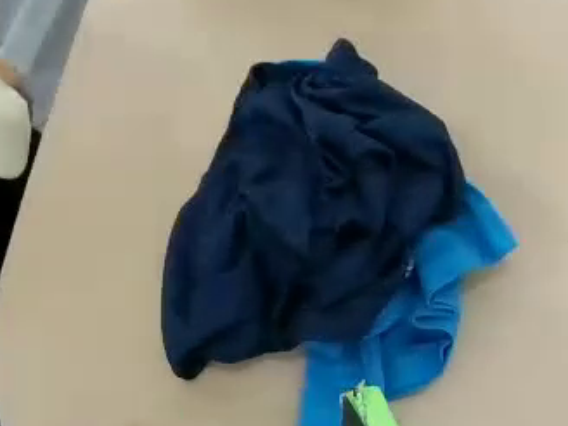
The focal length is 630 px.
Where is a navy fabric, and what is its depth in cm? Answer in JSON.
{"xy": [333, 168], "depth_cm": 44.2}
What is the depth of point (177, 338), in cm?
50.4
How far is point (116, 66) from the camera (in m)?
0.672
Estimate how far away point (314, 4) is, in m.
0.621
